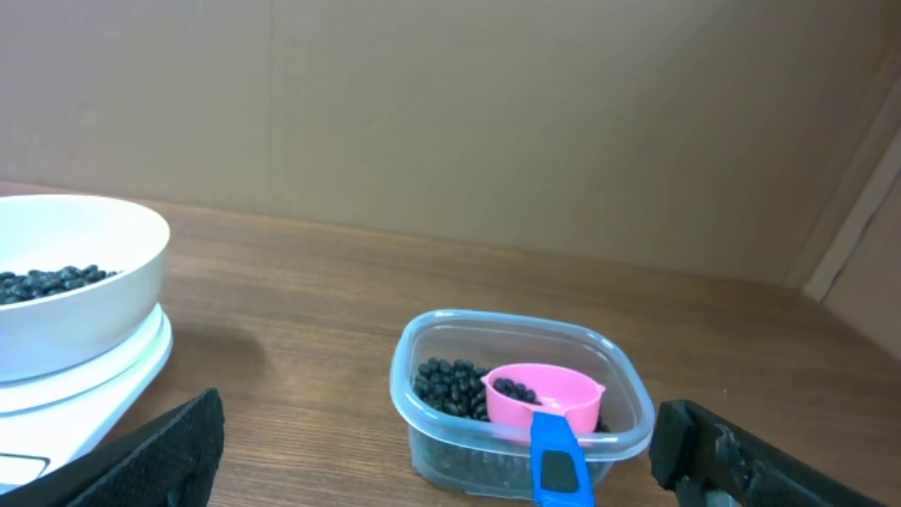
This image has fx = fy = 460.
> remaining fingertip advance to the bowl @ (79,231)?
25.9 cm
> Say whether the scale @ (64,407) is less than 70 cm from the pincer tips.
yep
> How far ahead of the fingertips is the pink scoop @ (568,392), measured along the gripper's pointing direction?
17.3 cm
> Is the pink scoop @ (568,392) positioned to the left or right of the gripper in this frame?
right
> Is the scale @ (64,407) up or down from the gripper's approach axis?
down
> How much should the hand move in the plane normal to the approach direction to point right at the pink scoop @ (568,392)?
right 8.3 cm, then down 14.5 cm
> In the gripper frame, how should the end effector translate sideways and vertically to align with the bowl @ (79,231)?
left 29.2 cm, then down 6.2 cm
